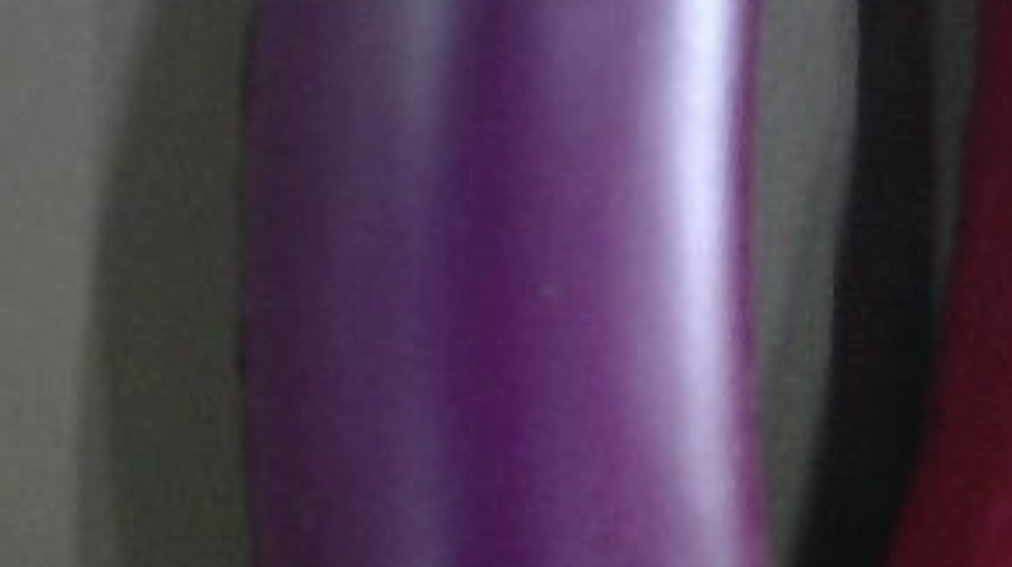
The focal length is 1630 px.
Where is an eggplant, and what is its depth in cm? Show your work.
Location: (509, 551)
Edge pixels: (243, 349), (750, 335)
Size in the image = √((750 - 243)² + (349 - 335)²) = 507 px
Physical size ≈ 4.2 cm
Depth = focal length × physical size / size in the image = 1630 × 4.2 / 507 = 13.5 cm
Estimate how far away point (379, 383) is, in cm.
12.7
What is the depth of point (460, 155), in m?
0.127
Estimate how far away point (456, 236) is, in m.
0.126
